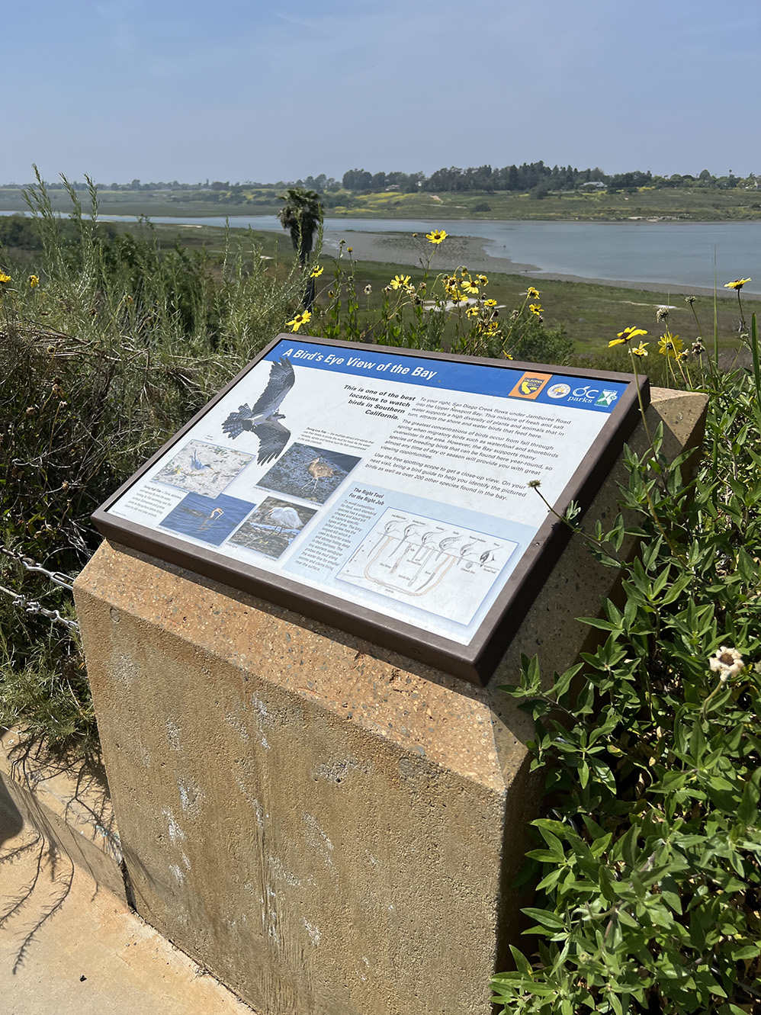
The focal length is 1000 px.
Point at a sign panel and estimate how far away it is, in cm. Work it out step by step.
Pixel: (381, 489)
Edges: (94, 518), (605, 473)
Size in the image = √((605 − 94)² + (518 − 473)²) = 513 px
Real size ≈ 99.4 cm
Depth = focal length × real size / size in the image = 1000 × 99.4 / 513 = 193.8 cm
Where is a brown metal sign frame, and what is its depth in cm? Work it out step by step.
Pixel: (368, 618)
Edges: (109, 537), (588, 505)
Size in the image = √((588 − 109)² + (537 − 505)²) = 480 px
Real size ≈ 84.9 cm
Depth = focal length × real size / size in the image = 1000 × 84.9 / 480 = 176.9 cm
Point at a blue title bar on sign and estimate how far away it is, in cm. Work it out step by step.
Pixel: (451, 376)
Edges: (272, 348), (619, 397)
Size in the image = √((619 − 272)² + (397 − 348)²) = 350 px
Real size ≈ 72.9 cm
Depth = focal length × real size / size in the image = 1000 × 72.9 / 350 = 208.3 cm
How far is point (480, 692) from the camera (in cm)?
165.9
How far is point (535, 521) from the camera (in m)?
1.736
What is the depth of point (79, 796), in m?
2.705
